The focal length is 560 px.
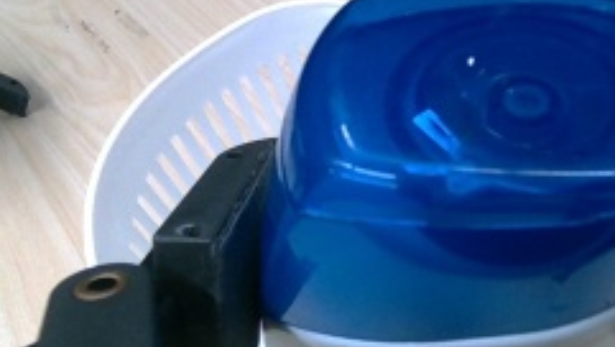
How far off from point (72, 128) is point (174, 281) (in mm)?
294

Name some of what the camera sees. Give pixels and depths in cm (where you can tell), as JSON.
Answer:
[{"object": "white slotted plastic basket", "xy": [167, 126], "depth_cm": 18.2}, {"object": "blue flip cap", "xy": [498, 177]}]

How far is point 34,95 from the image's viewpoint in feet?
1.210

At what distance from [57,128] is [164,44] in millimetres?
82

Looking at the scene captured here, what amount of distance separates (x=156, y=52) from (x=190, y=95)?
0.195 meters

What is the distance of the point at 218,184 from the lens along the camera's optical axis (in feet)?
0.279

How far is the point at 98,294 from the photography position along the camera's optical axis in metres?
0.069

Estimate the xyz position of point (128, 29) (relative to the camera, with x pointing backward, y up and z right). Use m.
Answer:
(-0.390, 0.099, -0.120)

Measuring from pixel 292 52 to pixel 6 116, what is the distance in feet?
0.802

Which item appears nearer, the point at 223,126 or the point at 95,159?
the point at 223,126

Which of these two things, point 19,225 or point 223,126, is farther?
point 19,225

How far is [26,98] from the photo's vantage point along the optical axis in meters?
0.344

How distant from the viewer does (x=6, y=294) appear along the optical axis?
0.906 feet

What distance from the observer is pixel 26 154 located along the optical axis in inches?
13.21

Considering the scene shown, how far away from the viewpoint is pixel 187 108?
0.187m

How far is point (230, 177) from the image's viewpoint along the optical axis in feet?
0.287

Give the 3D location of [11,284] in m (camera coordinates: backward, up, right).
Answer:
(-0.279, -0.051, -0.135)
